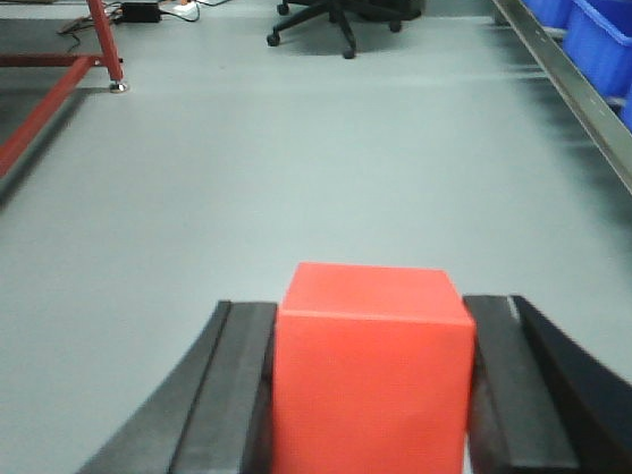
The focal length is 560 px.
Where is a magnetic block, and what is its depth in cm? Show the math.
Position in the image: (375, 343)
Edges: (273, 367), (469, 377)
Apparent span = √((469 - 273)² + (377 - 367)²) = 196 px
Actual span ≈ 3.6 cm
Distance = focal length · actual span / apparent span = 560 · 3.6 / 196 = 10.3 cm
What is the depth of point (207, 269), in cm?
146.6
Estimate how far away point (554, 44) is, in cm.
176.5
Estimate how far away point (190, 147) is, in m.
1.936
